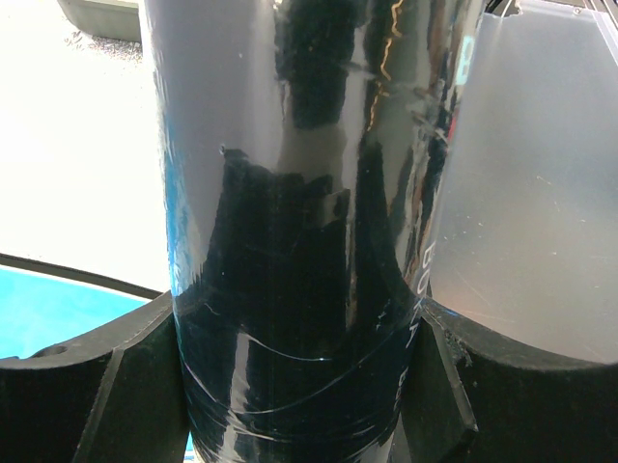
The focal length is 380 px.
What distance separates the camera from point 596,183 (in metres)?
0.484

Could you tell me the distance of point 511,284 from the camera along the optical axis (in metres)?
0.400

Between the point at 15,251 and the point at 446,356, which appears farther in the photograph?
the point at 15,251

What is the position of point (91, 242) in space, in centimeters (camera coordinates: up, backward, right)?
(-0.7, -34.8, -19.4)

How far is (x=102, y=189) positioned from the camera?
1.222 ft

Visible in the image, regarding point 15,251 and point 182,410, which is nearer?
point 182,410

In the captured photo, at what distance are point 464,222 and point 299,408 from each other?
0.387m

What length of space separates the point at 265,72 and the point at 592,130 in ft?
2.081

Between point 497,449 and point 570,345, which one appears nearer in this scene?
point 497,449

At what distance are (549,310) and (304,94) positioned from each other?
435 mm

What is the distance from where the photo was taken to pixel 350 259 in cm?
7.4

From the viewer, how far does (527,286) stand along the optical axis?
402mm

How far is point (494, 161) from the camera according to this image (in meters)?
0.471

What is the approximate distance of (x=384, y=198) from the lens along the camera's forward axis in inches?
2.80

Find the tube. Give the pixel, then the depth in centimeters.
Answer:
[309, 222], 7.0 centimeters

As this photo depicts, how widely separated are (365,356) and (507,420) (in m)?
0.031

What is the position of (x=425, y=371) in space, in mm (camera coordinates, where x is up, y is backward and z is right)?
(-37, -102, 34)

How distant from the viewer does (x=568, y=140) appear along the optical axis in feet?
1.669
